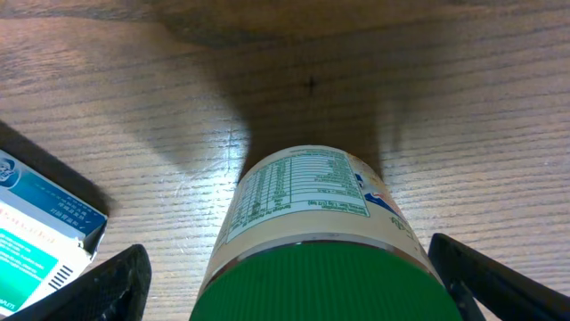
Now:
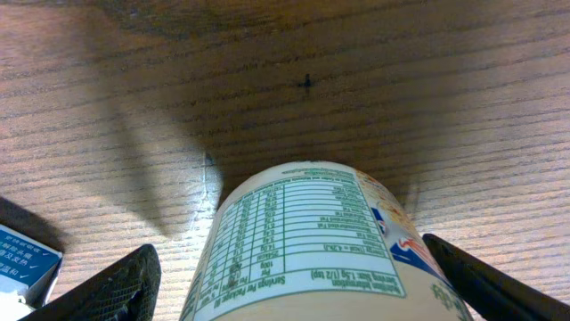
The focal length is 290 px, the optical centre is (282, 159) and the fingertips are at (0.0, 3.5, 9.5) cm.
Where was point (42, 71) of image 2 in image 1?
[114, 68]
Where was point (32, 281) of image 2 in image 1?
[88, 232]
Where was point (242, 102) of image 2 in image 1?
[262, 96]
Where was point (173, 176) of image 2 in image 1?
[203, 153]
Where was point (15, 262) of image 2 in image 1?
[76, 216]
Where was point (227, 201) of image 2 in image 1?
[247, 174]
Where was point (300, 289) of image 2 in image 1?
[300, 209]
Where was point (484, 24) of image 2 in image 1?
[443, 44]
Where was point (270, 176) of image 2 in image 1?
[281, 154]
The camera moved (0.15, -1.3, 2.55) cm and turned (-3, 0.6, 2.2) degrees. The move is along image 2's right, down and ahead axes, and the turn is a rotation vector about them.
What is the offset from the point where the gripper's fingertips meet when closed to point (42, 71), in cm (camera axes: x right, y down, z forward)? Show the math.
Same point in image 1: (114, 68)
Lens distortion: small
With the camera's turn undone = (114, 68) rotated by (3, -0.6, -2.2) degrees = (103, 57)
Parallax in x = 103 - 42 = 61 px
Pixels from centre = 103 - 282 = -179 px
Depth = (focal length · move right - pixels from centre · move ahead) / parallax = (290 · 0.15 - (-179) · 2.55) / 61 = (43.5 - (-456.45)) / 61 = 499.95 / 61 = 8.2 cm
Right of the camera = (x - centre x) · depth / focal length = (42 - 282) · 8.2 / 290 = -6.8 cm
Down from the camera = (y - centre y) · depth / focal length = (71 - 159) · 8.2 / 290 = -2.5 cm
From the fingertips = (right, down, depth) - fingertips = (-6.8, -2.5, 8.2) - (0.0, 3.5, 9.5) = (-6.8, -6.0, -1.3) cm
Would closing now pinch that exact spot? no
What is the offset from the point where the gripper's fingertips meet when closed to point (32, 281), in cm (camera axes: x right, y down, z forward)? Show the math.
Same point in image 1: (88, 232)
Lens distortion: small
With the camera's turn undone = (88, 232) rotated by (3, -0.6, -2.2) degrees = (89, 224)
Parallax in x = 89 - 32 = 57 px
Pixels from centre = 89 - 282 = -193 px
Depth = (focal length · move right - pixels from centre · move ahead) / parallax = (290 · 0.15 - (-193) · 2.55) / 57 = (43.5 - (-492.15)) / 57 = 535.65 / 57 = 9.4 cm
Right of the camera = (x - centre x) · depth / focal length = (32 - 282) · 9.4 / 290 = -8.1 cm
Down from the camera = (y - centre y) · depth / focal length = (281 - 159) · 9.4 / 290 = 4.0 cm
From the fingertips = (right, down, depth) - fingertips = (-8.1, 4.0, 9.4) - (0.0, 3.5, 9.5) = (-8.1, 0.5, -0.1) cm
Would closing now pinch that exact spot? no
